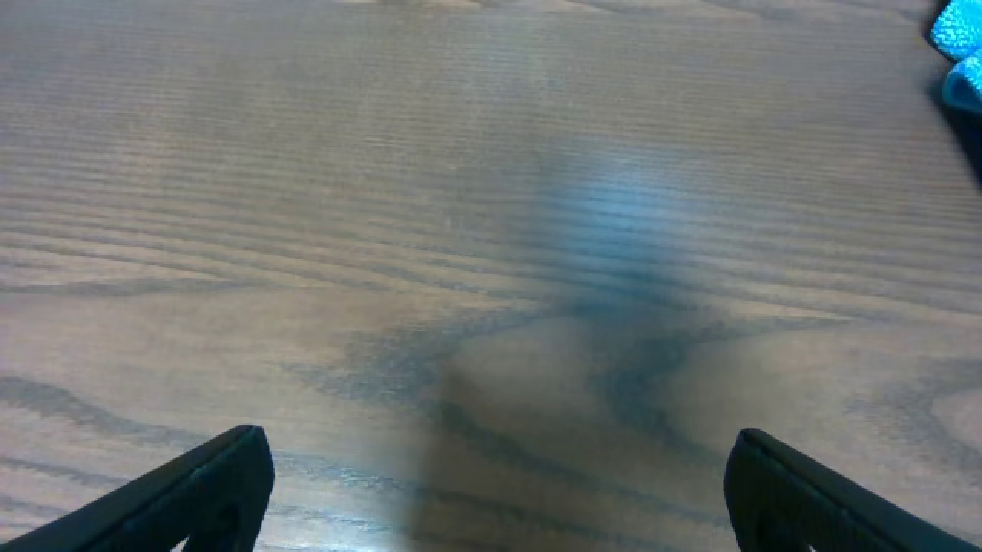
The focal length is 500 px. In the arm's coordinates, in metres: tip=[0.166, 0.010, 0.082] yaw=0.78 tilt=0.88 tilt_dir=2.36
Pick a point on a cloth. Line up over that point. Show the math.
Cloth: pixel (956, 31)
Going straight down, the gripper lands at: (493, 477)
Gap right in the picture ≈ 0.241 m
Gap up in the picture ≈ 0.219 m
Picture right, in the arm's axes = (cos(yaw), sin(yaw)) = (cos(0.78), sin(0.78)) = (0.711, 0.703)
Picture up, in the arm's axes = (-sin(yaw), cos(yaw)) = (-0.703, 0.711)
Move = gap right × picture right + gap up × picture up = 0.241 × (0.711, 0.703) + 0.219 × (-0.703, 0.711) = (0.017, 0.325) m
Target = tip + move = (0.166, 0.010) + (0.017, 0.325) = (0.183, 0.335) m
Distance to move = √(0.017² + 0.325²) = 0.325 m
Lined up before the move (within 0.02 m)? 0.325 ≥ 0.02, so no
